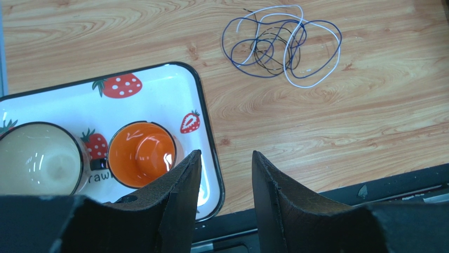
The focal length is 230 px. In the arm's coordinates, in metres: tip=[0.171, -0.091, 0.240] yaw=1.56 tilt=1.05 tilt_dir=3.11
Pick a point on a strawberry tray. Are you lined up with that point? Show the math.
Strawberry tray: pixel (158, 90)
Spot straight below the gripper: (223, 164)
Offset right in the image ≈ -0.113 m
Offset up in the image ≈ 0.124 m
Image right, in the arm's axes = (cos(yaw), sin(yaw)) = (cos(1.56), sin(1.56)) = (0.011, 1.000)
Image up, in the arm's axes = (-sin(yaw), cos(yaw)) = (-1.000, 0.011)
Move = offset right · image right + offset up · image up = -0.113 · (0.011, 1.000) + 0.124 · (-1.000, 0.011) = (-0.125, -0.112) m
New position = tip + move = (0.171, -0.091) + (-0.125, -0.112) = (0.046, -0.203) m
Distance to move = √((-0.125)² + (-0.112)²) = 0.168 m
Lined up (within 0.02 m)? 0.168 ≥ 0.02, so no
